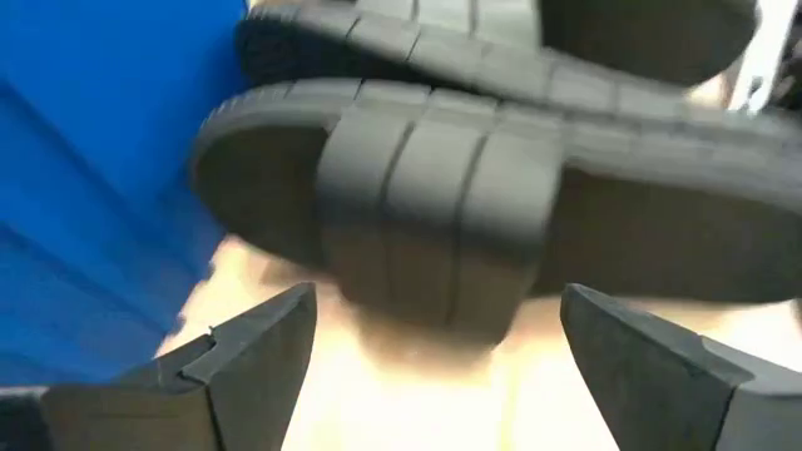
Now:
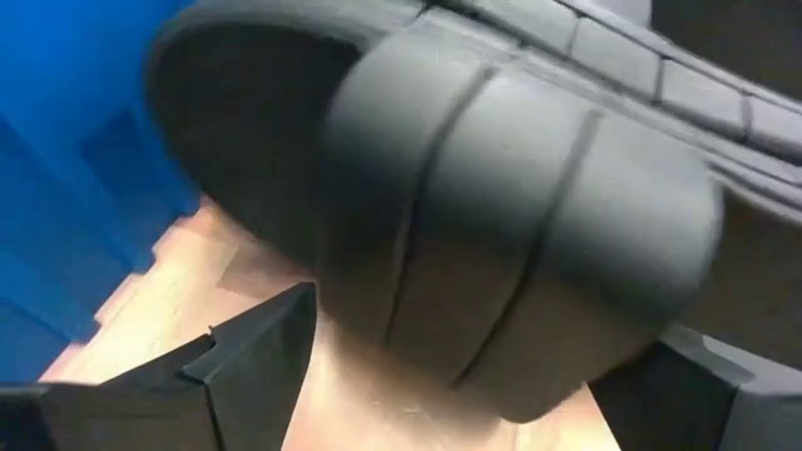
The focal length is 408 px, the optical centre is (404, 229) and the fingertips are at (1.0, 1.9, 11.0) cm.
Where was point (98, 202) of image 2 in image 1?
[169, 233]
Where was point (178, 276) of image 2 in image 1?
[231, 280]
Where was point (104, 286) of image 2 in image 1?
[178, 291]
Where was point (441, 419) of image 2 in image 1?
[440, 354]
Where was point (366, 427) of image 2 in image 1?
[380, 375]
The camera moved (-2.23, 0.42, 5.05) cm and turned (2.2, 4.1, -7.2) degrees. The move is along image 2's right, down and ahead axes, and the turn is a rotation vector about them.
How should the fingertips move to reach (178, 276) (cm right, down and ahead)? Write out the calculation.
Same point in image 1: (231, 280)
Lens distortion: small
Corrected for the turn = (231, 280) rotated by (-2.2, -4.1, 7.2) degrees = (188, 273)
Shift in x = 188 - 178 = 10 px
Pixels from centre = 188 - 404 = -216 px
Depth = (focal length * move right - pixels from centre * move ahead) / shift = (408 * (-2.23) - (-216) * 5.05) / 10 = (-909.84 - (-1090.8)) / 10 = 180.96 / 10 = 18.1 cm
Right of the camera = (x - centre x) * depth / focal length = (178 - 404) * 18.1 / 408 = -10.0 cm
Down from the camera = (y - centre y) * depth / focal length = (276 - 229) * 18.1 / 408 = 2.1 cm
From the fingertips = (right, down, depth) - fingertips = (-10.0, 2.1, 18.1) - (1.0, 1.9, 11.0) = (-11.0, 0.2, 7.1) cm
Would closing now pinch that exact spot? no
